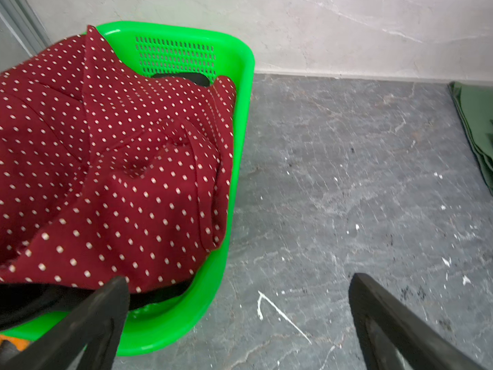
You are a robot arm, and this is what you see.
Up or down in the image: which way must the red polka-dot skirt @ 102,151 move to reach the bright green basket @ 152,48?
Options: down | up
up
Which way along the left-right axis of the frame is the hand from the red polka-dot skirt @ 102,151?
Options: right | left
right
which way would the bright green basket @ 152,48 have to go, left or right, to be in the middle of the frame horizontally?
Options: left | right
right
